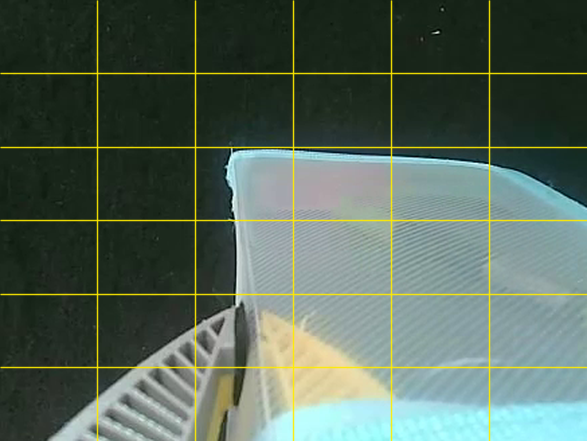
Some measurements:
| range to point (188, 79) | 35.1 cm. |
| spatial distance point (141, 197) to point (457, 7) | 20.1 cm. |
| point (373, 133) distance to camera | 33.4 cm. |
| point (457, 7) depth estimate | 32.9 cm. |
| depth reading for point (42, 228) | 34.9 cm. |
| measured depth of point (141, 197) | 34.9 cm. |
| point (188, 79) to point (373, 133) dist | 10.9 cm. |
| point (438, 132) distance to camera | 32.9 cm. |
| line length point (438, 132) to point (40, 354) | 25.2 cm. |
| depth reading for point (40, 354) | 34.5 cm. |
